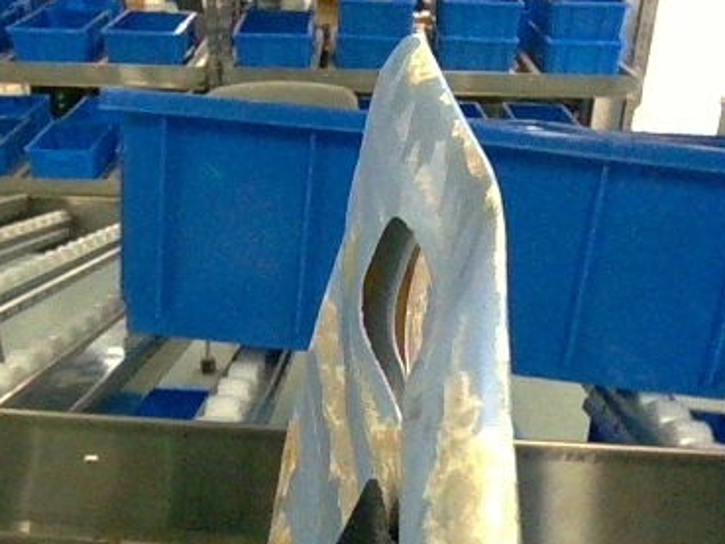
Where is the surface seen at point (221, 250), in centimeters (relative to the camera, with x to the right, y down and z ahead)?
(-10.2, -1.5, 56.5)

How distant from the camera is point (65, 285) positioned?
0.97 m

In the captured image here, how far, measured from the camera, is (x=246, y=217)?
21.91 inches

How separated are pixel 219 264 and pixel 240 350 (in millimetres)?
93

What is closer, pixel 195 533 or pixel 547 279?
pixel 195 533

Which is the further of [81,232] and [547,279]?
[81,232]

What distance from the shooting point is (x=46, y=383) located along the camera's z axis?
1.759ft

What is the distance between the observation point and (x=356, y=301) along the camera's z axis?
0.412 ft

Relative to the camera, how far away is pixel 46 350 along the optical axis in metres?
0.61

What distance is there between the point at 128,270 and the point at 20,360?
112mm

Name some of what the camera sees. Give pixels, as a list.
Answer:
- gift bag (421,405)

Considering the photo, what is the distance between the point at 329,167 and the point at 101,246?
63.8 centimetres

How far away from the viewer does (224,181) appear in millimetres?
550

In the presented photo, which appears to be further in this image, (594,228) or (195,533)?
(594,228)

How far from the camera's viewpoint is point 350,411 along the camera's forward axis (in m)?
0.12

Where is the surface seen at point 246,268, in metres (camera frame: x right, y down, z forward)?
(-0.084, -0.002, 0.567)

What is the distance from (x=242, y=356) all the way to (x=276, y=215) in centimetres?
12.9

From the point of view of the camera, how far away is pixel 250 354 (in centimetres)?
62.7
